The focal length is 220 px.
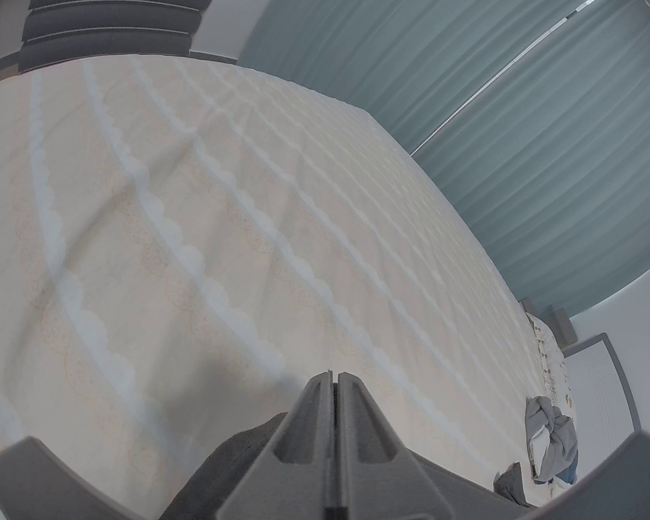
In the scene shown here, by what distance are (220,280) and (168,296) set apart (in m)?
0.037

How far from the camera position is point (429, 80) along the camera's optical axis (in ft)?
3.012

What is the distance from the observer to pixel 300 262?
19.9cm

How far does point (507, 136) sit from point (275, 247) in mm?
1362

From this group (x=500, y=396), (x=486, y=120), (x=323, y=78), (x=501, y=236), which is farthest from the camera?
(x=323, y=78)

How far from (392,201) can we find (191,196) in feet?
1.205

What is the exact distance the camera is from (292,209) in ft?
0.758

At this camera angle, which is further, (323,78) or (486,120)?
(323,78)

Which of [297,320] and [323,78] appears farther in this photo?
[323,78]

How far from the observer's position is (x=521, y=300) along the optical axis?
3.902 feet

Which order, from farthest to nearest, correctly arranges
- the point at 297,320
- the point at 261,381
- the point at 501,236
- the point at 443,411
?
the point at 501,236 → the point at 443,411 → the point at 297,320 → the point at 261,381

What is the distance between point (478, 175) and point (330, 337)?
4.350 ft

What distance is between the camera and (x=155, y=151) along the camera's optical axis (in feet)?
0.532

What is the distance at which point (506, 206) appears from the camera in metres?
1.013

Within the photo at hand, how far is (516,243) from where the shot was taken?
1064 mm

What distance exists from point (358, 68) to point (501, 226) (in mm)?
1289

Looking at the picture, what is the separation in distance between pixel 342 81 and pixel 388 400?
1.603m

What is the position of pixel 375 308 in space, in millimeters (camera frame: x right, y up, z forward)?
(53, -52, 226)

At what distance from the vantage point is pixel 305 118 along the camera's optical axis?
412mm

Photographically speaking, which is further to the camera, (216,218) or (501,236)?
(501,236)

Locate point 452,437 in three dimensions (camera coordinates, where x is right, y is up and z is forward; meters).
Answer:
(0.149, -0.209, 0.188)

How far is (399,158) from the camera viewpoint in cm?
73.9

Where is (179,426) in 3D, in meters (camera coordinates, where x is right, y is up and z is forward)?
(-0.079, -0.089, 0.087)
